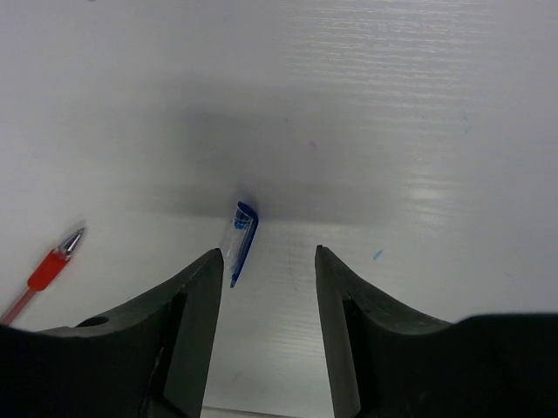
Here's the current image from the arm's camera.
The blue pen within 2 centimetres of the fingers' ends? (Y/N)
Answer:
N
